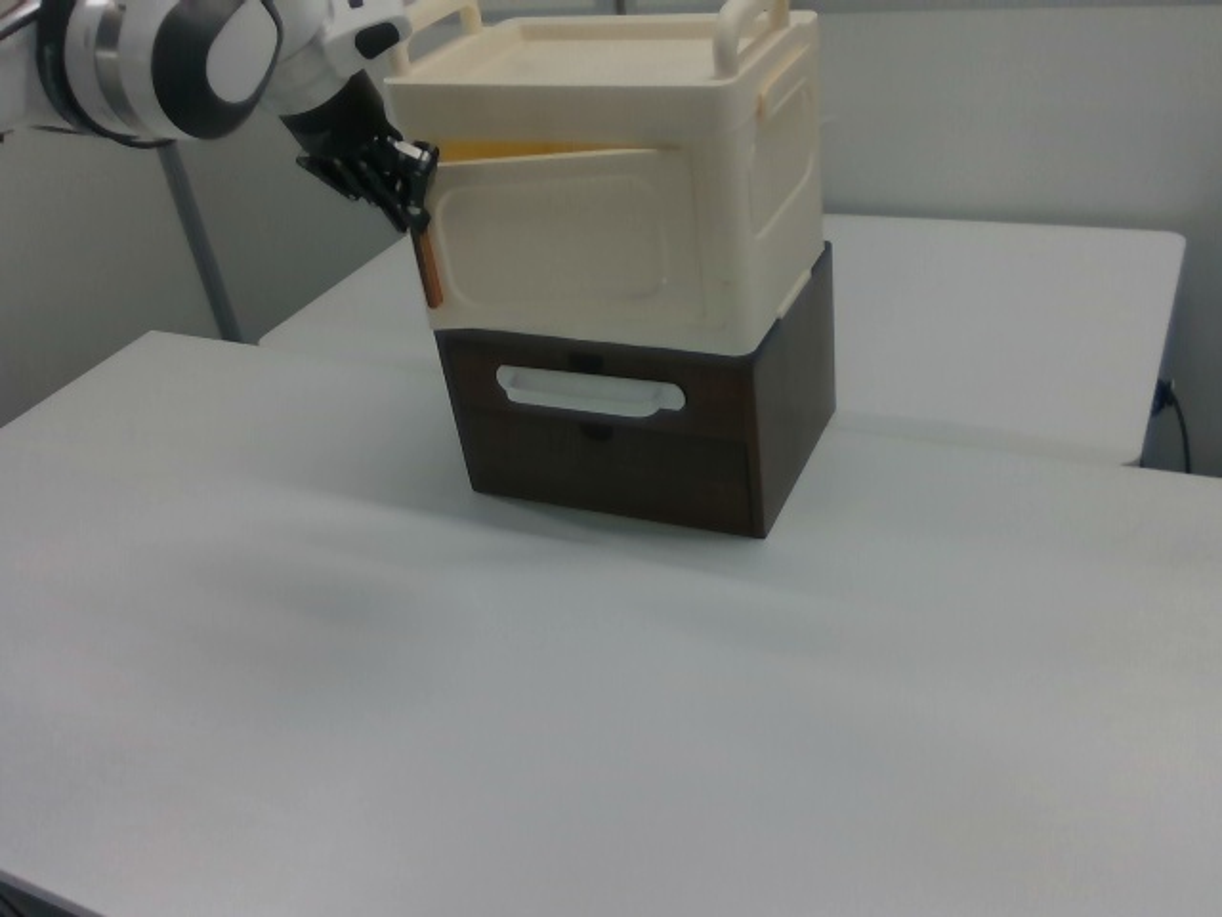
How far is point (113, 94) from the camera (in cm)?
73.3
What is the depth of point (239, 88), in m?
0.75
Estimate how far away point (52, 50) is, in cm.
74.0
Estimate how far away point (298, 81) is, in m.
0.83
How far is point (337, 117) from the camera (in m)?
0.87
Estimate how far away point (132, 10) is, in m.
0.72
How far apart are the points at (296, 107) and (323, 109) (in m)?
0.03
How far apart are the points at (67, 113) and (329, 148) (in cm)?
19.1
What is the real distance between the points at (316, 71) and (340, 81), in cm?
2.3
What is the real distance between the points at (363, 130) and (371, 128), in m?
0.007
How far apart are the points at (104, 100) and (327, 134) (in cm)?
17.9
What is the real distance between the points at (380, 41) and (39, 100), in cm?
23.5
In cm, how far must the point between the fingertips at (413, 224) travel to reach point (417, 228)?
1.9
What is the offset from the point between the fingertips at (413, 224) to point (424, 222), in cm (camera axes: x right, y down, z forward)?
1.3, 0.2, -2.0
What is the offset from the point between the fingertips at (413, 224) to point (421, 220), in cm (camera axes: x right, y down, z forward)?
1.1, 0.1, -2.3
